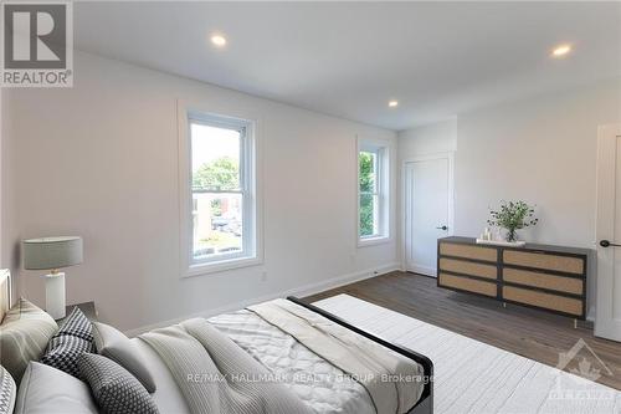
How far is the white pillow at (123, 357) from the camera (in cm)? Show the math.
Opposite edges: (93, 322), (154, 392)
Physical span: about 40.6 cm
Span in the image = sqrt((154 - 93)^2 + (392 - 322)^2) = 93 px
Focal length: about 290 px
Depth = focal length * physical span / span in the image = 290 * 40.6 / 93 = 126.6 cm
